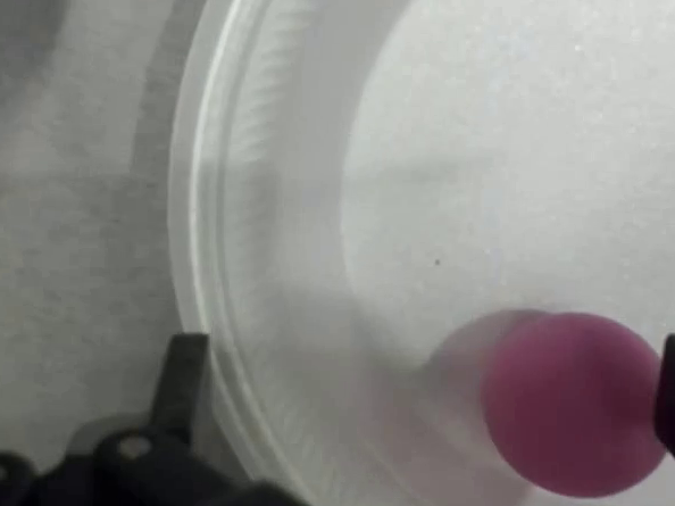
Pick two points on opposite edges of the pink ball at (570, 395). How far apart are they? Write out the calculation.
Physical span ≈ 4.0 cm
Edges: (566, 312), (576, 496)
Span in pixels = √((576 - 566)² + (496 - 312)²) = 184 px
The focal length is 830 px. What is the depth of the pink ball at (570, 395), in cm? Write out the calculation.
Distance from the camera = focal length × physical span / span in pixels = 830 × 4.0 / 184 = 18.0 cm
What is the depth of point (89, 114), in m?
0.196
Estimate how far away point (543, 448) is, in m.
0.185
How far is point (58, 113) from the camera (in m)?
0.196
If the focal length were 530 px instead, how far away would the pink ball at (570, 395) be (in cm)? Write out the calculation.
Distance from the camera = focal length × physical span / span in pixels = 530 × 4.0 / 184 = 11.5 cm
